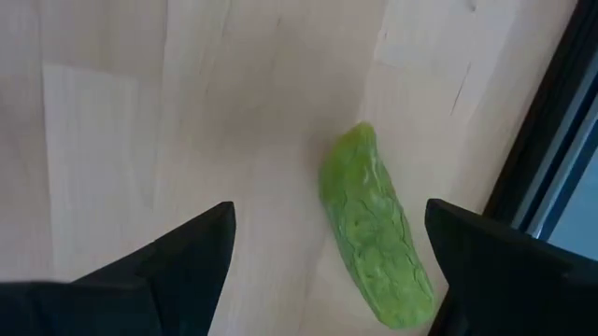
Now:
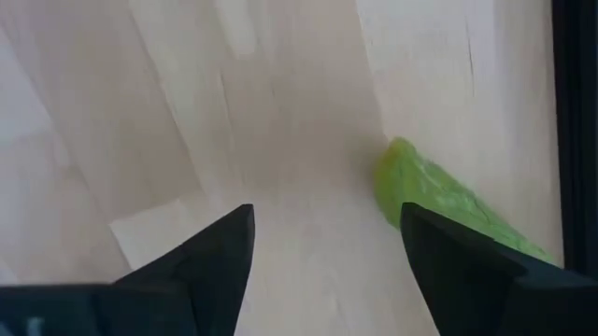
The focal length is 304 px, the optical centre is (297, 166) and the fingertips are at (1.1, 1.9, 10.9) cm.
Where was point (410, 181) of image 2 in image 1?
[357, 167]
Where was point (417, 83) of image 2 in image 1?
[405, 90]
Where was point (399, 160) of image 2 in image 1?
[358, 141]
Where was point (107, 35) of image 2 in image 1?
out of view
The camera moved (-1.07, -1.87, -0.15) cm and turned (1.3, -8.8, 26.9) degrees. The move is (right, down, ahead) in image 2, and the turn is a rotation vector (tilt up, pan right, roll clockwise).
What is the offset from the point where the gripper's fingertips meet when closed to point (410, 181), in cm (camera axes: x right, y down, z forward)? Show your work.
Match in image 1: (357, 167)
Lens distortion: small
Without the rotation = (357, 167) rotated by (-1.3, 8.8, -26.9) degrees = (401, 134)
Parallax in y = 134 - 181 = -47 px
Pixels from centre = 134 - 166 = -32 px
Depth = (focal length * move down - pixels from centre * move ahead) / parallax = (304 * (-1.87) - (-32) * (-0.15)) / (-47) = (-568.48 - 4.8) / (-47) = -573.28 / (-47) = 12.2 cm
Right of the camera = (x - centre x) * depth / focal length = (410 - 297) * 12.2 / 304 = 4.5 cm
Down from the camera = (y - centre y) * depth / focal length = (181 - 166) * 12.2 / 304 = 0.6 cm
Offset = (right, down, depth) - fingertips = (4.5, 0.6, 12.2) - (1.1, 1.9, 10.9) = (3.4, -1.3, 1.3) cm
Between the fingers? no
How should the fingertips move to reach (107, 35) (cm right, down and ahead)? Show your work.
Match in image 1: out of view, so can't triangulate
Depth by eye ~ 12.3 cm
Right of the camera ~ -7.8 cm
Down from the camera ~ -5.4 cm
Offset = (right, down, depth) - fingertips = (-7.8, -5.4, 12.3) - (1.1, 1.9, 10.9) = (-8.9, -7.3, 1.4) cm
Between the fingers? no
